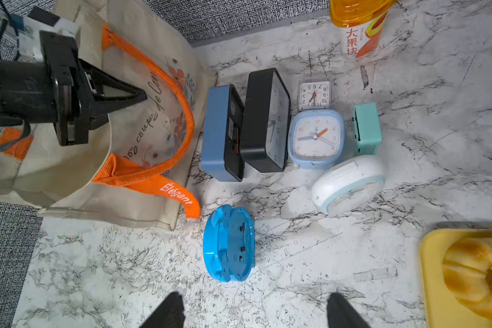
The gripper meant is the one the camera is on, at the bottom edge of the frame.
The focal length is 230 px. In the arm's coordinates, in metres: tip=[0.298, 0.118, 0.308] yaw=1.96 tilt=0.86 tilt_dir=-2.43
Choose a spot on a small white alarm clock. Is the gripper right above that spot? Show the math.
Small white alarm clock: at (315, 95)
Where the gripper would land: (321, 276)
Offset right in the picture ≈ 0.014 m, ignoring height (the point only appears left of the landing spot because of the viewpoint)
Offset up in the picture ≈ 0.288 m
Picture right, in the arm's axes = (cos(yaw), sin(yaw)) = (cos(1.96), sin(1.96)) = (-0.379, 0.925)
Picture up, in the arm's axes = (-sin(yaw), cos(yaw)) = (-0.925, -0.379)
Move = offset right × picture right + offset up × picture up = 0.014 × (-0.379, 0.925) + 0.288 × (-0.925, -0.379) = (-0.272, -0.096) m
Goal = tip + move = (0.298, 0.118) + (-0.272, -0.096) = (0.026, 0.022) m
Distance to move = √((-0.272)² + (-0.096)²) = 0.288 m
Lined up (within 0.02 m)? 0.288 ≥ 0.02, so no
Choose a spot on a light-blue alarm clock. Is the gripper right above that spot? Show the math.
Light-blue alarm clock: at (316, 138)
Where the gripper would land: (321, 276)
Offset right in the picture ≈ 0.011 m, ignoring height (the point only appears left of the landing spot because of the viewpoint)
Offset up in the picture ≈ 0.205 m
Picture right, in the arm's axes = (cos(yaw), sin(yaw)) = (cos(1.96), sin(1.96)) = (-0.379, 0.925)
Picture up, in the arm's axes = (-sin(yaw), cos(yaw)) = (-0.925, -0.379)
Move = offset right × picture right + offset up × picture up = 0.011 × (-0.379, 0.925) + 0.205 × (-0.925, -0.379) = (-0.194, -0.068) m
Goal = tip + move = (0.298, 0.118) + (-0.194, -0.068) = (0.104, 0.050) m
Distance to move = √((-0.194)² + (-0.068)²) = 0.206 m
Lined up (within 0.02 m)? 0.206 ≥ 0.02, so no
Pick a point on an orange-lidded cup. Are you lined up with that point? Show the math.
Orange-lidded cup: at (359, 31)
Where the gripper would land: (321, 276)
Offset right in the picture ≈ 0.095 m
Offset up in the picture ≈ 0.347 m
Picture right, in the arm's axes = (cos(yaw), sin(yaw)) = (cos(1.96), sin(1.96)) = (-0.379, 0.925)
Picture up, in the arm's axes = (-sin(yaw), cos(yaw)) = (-0.925, -0.379)
Move = offset right × picture right + offset up × picture up = 0.095 × (-0.379, 0.925) + 0.347 × (-0.925, -0.379) = (-0.357, -0.044) m
Goal = tip + move = (0.298, 0.118) + (-0.357, -0.044) = (-0.059, 0.074) m
Distance to move = √((-0.357)² + (-0.044)²) = 0.360 m
Lined up (within 0.02 m)? 0.360 ≥ 0.02, so no
